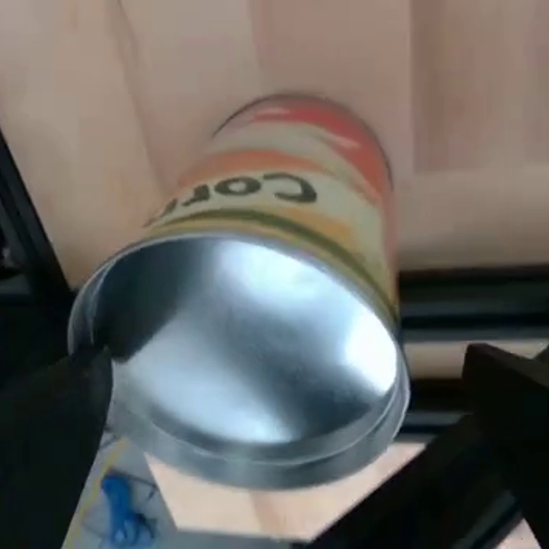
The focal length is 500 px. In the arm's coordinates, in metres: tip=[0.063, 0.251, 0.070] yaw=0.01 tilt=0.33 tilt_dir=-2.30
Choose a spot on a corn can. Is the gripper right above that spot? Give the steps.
Corn can: at (253, 335)
Going straight down, the gripper lands at: (298, 354)
Error right in the image ≈ -0.010 m
Error up in the image ≈ 0.003 m
Image right, in the arm's axes = (cos(yaw), sin(yaw)) = (cos(0.01), sin(0.01)) = (1.000, 0.010)
Image up, in the arm's axes = (-sin(yaw), cos(yaw)) = (-0.010, 1.000)
Move = error right × image right + error up × image up = -0.010 × (1.000, 0.010) + 0.003 × (-0.010, 1.000) = (-0.010, 0.003) m
Target = tip + move = (0.063, 0.251) + (-0.010, 0.003) = (0.053, 0.254) m
Length of the move = √((-0.010)² + 0.003²) = 0.010 m
Lined up (within 0.02 m)? 0.010 < 0.02, so yes
